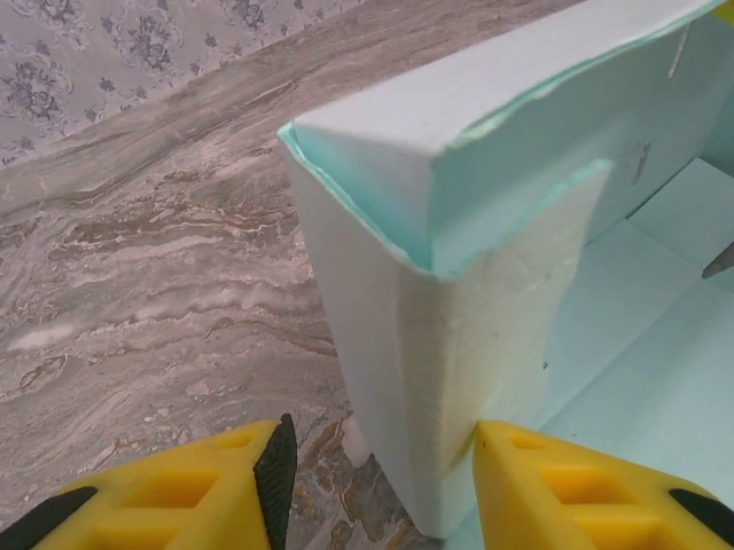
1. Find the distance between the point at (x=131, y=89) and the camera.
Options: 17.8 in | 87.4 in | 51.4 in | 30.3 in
17.8 in
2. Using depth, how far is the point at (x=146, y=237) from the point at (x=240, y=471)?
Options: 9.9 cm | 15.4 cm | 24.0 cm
24.0 cm
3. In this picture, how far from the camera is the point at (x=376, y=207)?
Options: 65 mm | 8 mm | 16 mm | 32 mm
65 mm
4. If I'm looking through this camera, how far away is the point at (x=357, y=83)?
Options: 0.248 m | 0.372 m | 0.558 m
0.372 m
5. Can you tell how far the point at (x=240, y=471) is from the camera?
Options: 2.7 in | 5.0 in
2.7 in
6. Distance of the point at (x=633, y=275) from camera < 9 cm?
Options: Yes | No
No
